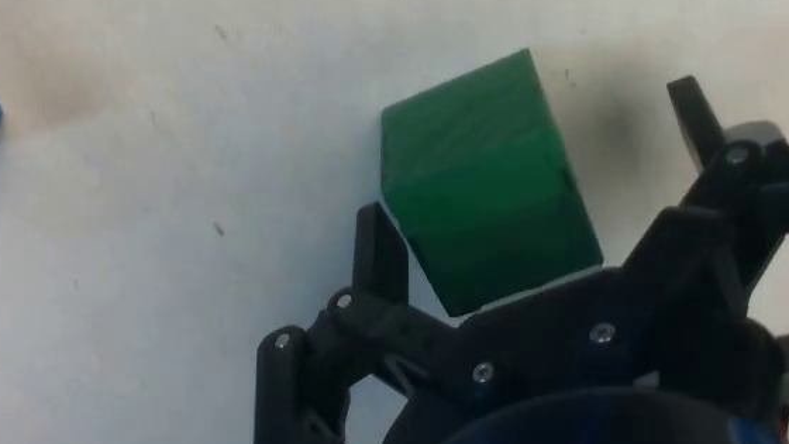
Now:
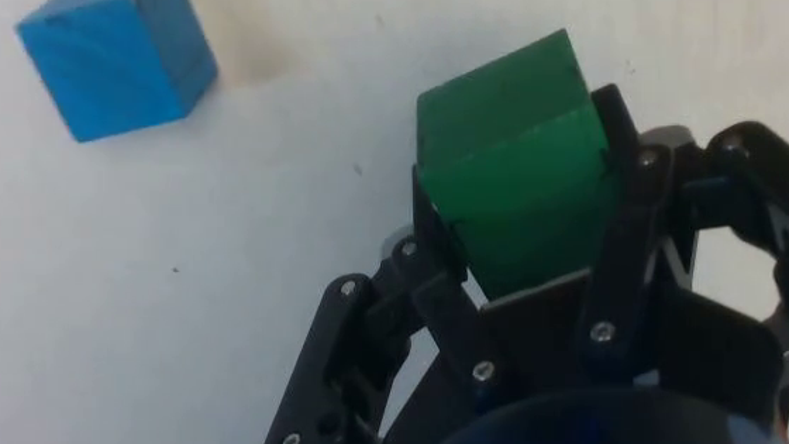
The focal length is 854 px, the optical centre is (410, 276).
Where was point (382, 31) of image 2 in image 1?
[227, 47]
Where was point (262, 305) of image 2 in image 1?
[117, 400]
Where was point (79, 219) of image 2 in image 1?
out of view
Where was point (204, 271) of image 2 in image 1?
[33, 366]
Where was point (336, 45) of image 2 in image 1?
[164, 69]
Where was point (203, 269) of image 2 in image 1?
[30, 365]
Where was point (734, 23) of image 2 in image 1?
[710, 11]
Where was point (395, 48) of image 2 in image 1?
[249, 69]
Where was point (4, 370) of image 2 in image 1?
out of view
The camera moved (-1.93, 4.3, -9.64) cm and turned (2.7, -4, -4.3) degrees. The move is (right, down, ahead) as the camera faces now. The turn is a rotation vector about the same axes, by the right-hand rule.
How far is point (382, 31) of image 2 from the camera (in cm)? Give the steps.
Same point in image 1: (227, 47)
Lens distortion: small
Corrected for the turn = (227, 47) rotated by (-2.7, 4, 4.3) degrees = (306, 81)
Disparity in x = 306 − 382 = -76 px
Pixels from centre = 306 − 410 = -104 px
Depth = (focal length × move right − pixels from centre × move ahead) ÷ disparity = (854 × (-1.93) − (-104) × (-9.64)) ÷ (-76) = (-1648.22 − 1002.56) ÷ (-76) = -2650.78 ÷ (-76) = 34.9 cm
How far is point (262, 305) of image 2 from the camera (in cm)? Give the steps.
Same point in image 1: (117, 400)
Lens distortion: small
Corrected for the turn = (117, 400) rotated by (-2.7, 4, 4.3) degrees = (171, 418)
Disparity in y = 418 − 305 = 113 px
Pixels from centre = 418 − 276 = 142 px
Depth = (focal length × move down − pixels from centre × move ahead) ÷ disparity = (854 × 4.3 − 142 × (-9.64)) ÷ 113 = (3672.2 − (-1368.88)) ÷ 113 = 5041.08 ÷ 113 = 44.6 cm
